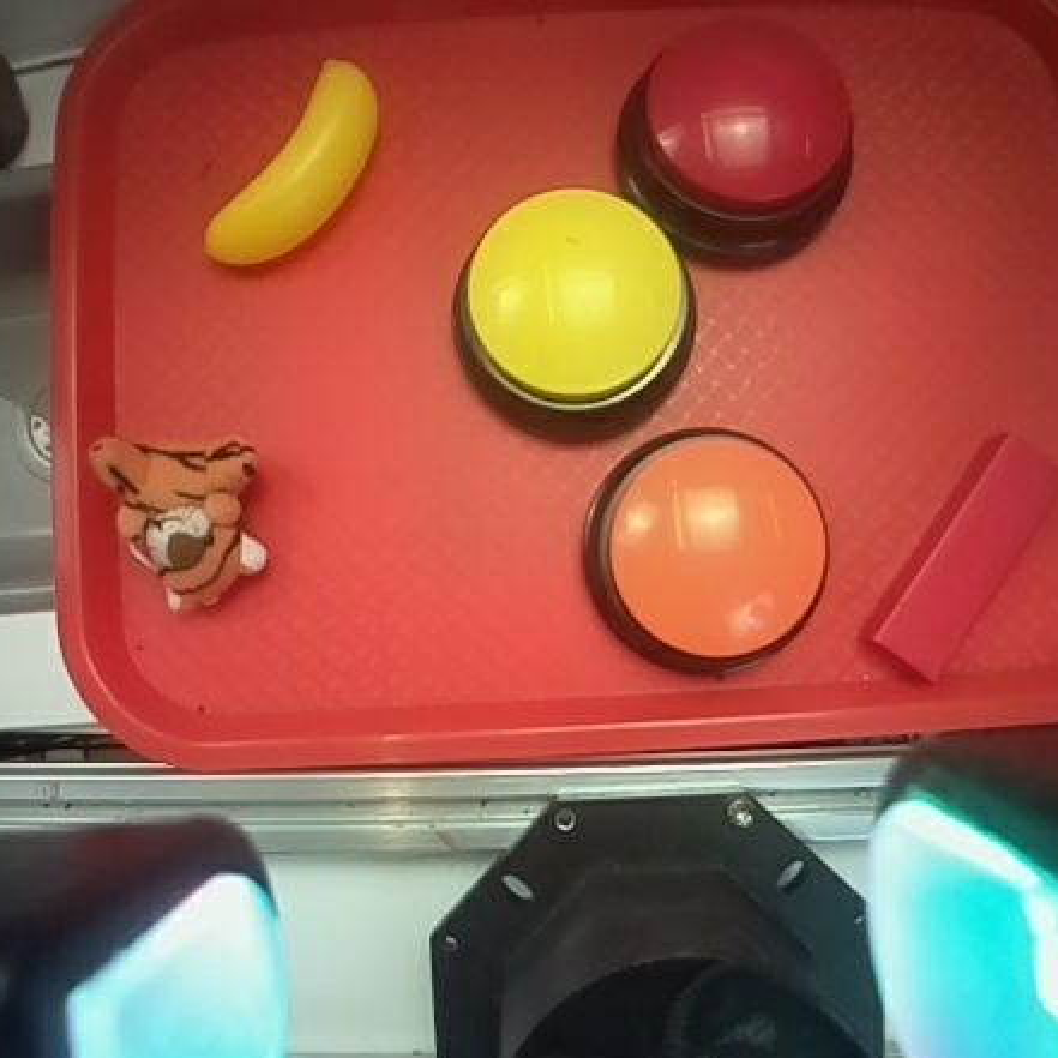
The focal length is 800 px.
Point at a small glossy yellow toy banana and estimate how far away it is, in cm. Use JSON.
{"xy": [293, 161], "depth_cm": 28.6}
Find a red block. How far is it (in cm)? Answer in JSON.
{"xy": [965, 552], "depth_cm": 29.4}
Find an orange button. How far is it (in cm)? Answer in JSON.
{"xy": [713, 548], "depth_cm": 26.9}
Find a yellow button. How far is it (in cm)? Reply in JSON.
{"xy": [572, 298], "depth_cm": 27.1}
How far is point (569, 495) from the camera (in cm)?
30.0
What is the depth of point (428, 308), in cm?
30.2
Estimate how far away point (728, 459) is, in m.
0.27
